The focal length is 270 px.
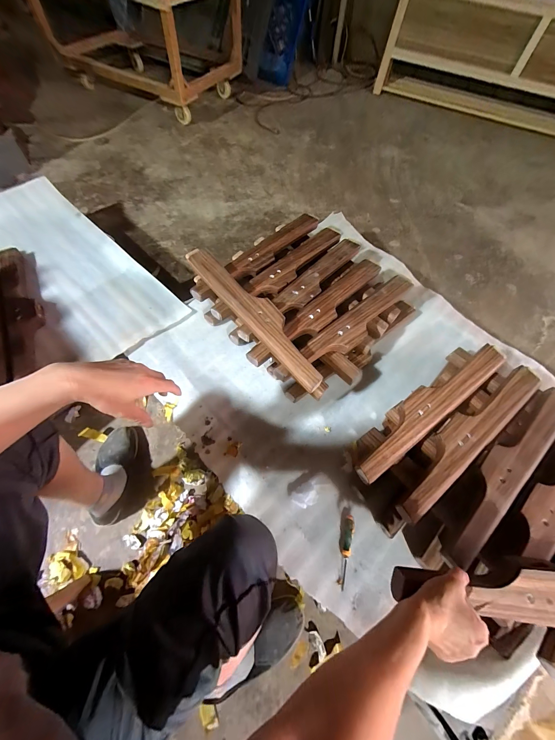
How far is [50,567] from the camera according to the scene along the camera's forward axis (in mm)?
686

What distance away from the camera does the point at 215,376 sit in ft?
2.654

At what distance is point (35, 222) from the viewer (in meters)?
1.090

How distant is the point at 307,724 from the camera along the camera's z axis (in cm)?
26.3

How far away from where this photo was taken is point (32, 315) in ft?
2.725

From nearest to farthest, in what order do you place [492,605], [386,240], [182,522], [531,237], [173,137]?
1. [492,605]
2. [182,522]
3. [386,240]
4. [531,237]
5. [173,137]

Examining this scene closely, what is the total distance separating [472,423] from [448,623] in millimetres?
413

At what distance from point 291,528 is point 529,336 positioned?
129.7 centimetres

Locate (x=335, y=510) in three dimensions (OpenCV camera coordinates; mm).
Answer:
(136, 330, 646)

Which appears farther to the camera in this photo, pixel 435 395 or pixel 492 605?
pixel 435 395

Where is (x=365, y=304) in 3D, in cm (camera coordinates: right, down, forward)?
(26.0, -19.4, 81.2)

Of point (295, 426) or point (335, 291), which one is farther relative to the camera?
point (335, 291)

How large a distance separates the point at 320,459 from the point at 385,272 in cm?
76.3

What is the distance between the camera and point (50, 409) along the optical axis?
34.6 cm

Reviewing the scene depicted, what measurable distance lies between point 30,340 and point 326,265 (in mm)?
925

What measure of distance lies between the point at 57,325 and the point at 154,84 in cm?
206.3

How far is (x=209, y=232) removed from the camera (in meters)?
1.365

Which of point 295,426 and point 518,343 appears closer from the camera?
point 295,426

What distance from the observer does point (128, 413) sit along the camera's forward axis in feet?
1.355

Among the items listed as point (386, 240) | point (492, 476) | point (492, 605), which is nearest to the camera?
point (492, 605)

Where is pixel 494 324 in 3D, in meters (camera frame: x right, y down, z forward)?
(0.958, -0.202, 1.211)

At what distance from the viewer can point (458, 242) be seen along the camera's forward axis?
1466 mm

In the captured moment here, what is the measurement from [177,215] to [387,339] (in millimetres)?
1266
